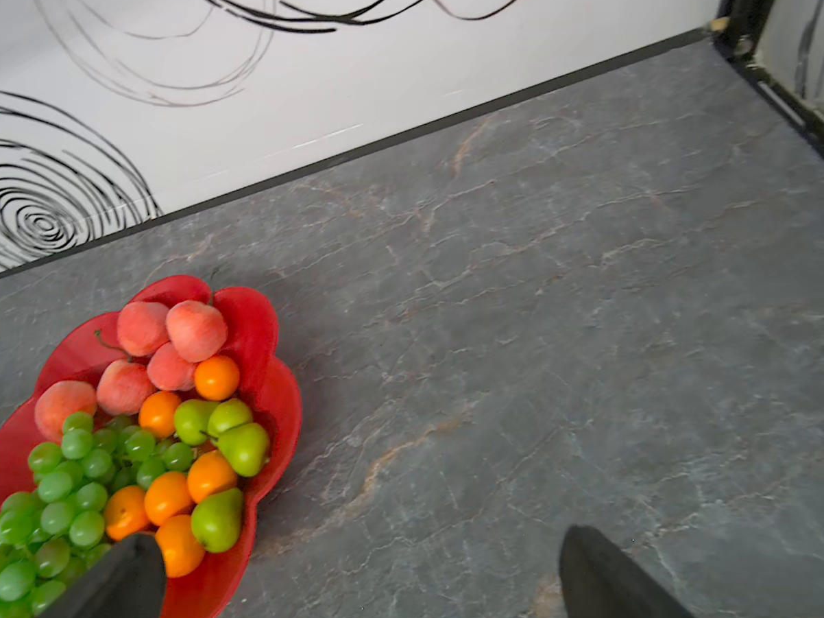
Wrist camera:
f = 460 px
Question: Checking: how far is the bowl @ 258,322 from my camera right now in millimeters? No need to be exact. Say it as you would aloud.
Answer: three hundred thirty-eight millimetres

Question: Looking at the image, is the bowl @ 258,322 situated on the gripper's left or right?
Answer: left

